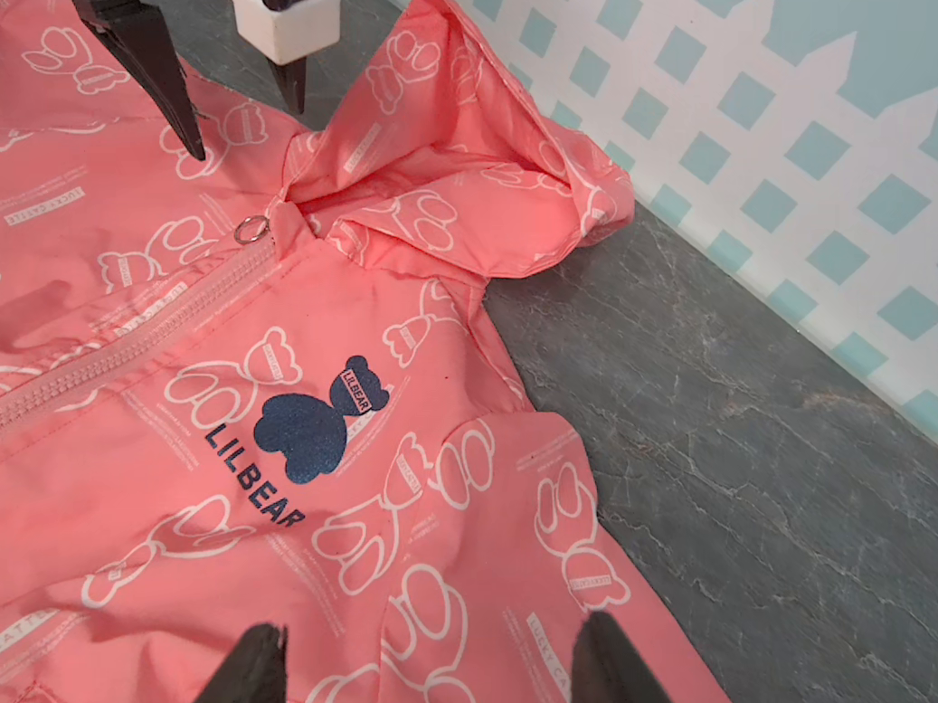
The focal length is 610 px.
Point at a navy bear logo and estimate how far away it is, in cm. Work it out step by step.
Position in the image: (298, 426)
Edge pixels: (269, 451), (386, 391)
Apparent span = √((386 - 269)² + (451 - 391)²) = 131 px
Physical span ≈ 6.5 cm
Depth = focal length · physical span / apparent span = 610 · 6.5 / 131 = 30.3 cm
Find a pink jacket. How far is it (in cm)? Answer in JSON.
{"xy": [27, 400], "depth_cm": 27.4}
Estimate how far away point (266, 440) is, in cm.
29.8
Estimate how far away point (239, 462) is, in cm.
28.6
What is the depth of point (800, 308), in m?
0.500
